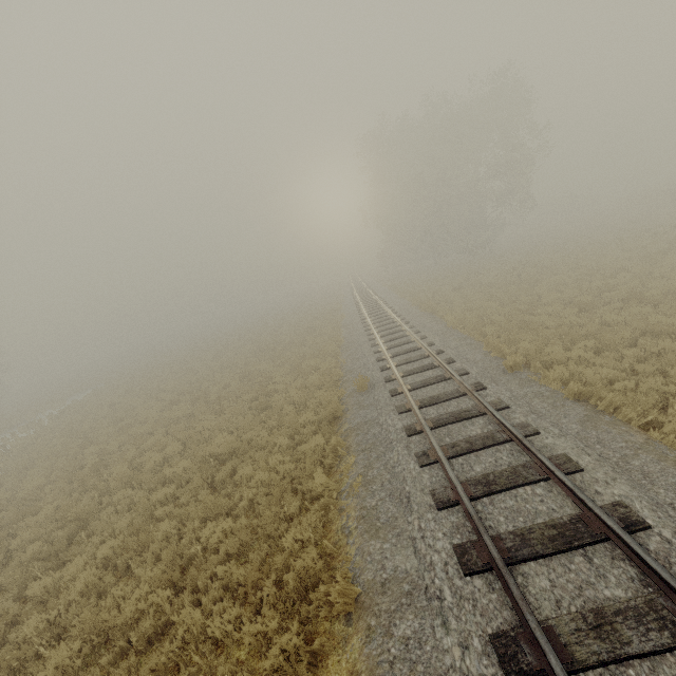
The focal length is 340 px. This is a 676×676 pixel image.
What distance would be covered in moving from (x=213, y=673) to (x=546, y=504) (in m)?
5.64

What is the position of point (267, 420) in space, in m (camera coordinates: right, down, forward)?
(-2.61, 3.08, 12.55)

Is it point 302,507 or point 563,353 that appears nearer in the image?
point 302,507

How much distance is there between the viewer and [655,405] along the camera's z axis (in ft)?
24.3

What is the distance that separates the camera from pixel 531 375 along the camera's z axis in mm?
9602

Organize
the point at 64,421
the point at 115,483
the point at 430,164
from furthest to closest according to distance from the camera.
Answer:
the point at 430,164 → the point at 64,421 → the point at 115,483

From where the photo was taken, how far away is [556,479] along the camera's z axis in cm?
551

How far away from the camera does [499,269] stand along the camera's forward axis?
26.2 metres

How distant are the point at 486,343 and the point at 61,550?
551 inches

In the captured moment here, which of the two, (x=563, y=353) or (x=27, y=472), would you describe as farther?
(x=27, y=472)

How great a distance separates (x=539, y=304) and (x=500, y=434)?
448 inches

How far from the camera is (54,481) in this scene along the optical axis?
558 inches

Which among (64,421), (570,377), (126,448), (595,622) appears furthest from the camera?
(64,421)

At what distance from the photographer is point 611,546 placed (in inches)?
171

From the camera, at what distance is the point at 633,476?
538cm

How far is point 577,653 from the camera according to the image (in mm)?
3420

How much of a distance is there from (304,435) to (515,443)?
6.31 meters

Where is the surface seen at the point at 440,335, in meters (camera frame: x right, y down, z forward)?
(4.69, -0.12, 15.40)

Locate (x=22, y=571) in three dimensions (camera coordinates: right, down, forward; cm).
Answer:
(-791, 587, 848)
